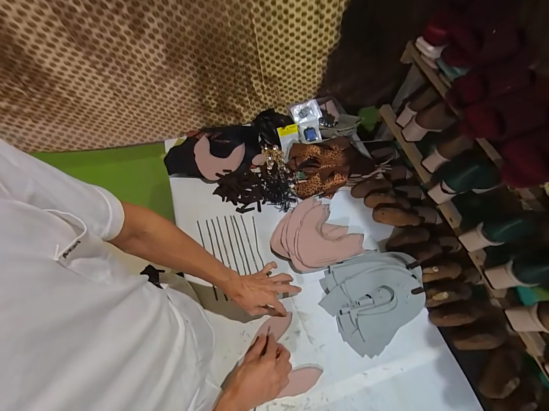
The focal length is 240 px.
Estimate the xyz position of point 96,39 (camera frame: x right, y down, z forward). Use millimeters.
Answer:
(-484, -453, 655)

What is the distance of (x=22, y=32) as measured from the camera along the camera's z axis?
595mm

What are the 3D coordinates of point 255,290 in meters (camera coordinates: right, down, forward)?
(-0.042, 0.191, 0.537)

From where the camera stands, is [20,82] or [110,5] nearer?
[110,5]

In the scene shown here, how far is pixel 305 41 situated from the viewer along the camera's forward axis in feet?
2.591

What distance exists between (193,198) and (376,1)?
2.721 ft

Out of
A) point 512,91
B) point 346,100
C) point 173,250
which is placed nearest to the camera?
point 173,250

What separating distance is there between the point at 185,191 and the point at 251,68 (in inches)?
18.99

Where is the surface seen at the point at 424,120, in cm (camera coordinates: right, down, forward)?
(43.0, -24.3, 69.1)

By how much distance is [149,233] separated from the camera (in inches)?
14.64

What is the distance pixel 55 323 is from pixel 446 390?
0.737 m

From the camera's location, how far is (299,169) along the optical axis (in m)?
0.772

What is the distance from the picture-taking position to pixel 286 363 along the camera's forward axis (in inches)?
19.23

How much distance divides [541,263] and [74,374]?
0.734 meters

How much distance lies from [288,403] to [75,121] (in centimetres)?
109.0

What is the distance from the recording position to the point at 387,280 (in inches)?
23.05

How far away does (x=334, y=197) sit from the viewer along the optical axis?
0.783 meters

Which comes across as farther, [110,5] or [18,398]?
[110,5]

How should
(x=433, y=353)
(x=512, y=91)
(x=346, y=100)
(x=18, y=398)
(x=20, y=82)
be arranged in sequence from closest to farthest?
(x=18, y=398), (x=512, y=91), (x=433, y=353), (x=20, y=82), (x=346, y=100)

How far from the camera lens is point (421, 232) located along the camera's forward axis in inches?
27.61

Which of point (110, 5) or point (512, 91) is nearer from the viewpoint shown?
point (512, 91)

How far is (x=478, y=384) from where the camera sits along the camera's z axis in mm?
544

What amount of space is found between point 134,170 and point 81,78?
44.8cm
